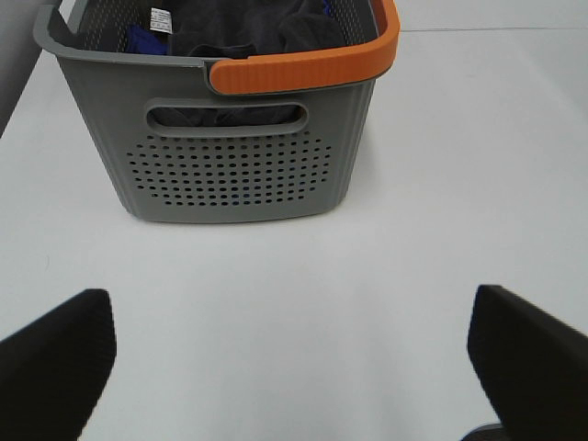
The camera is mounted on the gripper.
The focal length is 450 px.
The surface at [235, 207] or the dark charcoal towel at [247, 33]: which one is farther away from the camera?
The dark charcoal towel at [247, 33], it's more distant.
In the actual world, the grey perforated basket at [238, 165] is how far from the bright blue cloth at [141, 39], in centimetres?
About 25.9 centimetres apart.
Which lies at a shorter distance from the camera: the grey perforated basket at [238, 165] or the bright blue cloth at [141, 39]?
It's the grey perforated basket.
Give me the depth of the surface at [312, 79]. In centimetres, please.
31.2 centimetres or so.
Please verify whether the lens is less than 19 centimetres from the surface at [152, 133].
No
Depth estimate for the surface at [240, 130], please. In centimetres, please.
The surface at [240, 130] sits about 34.7 centimetres away.
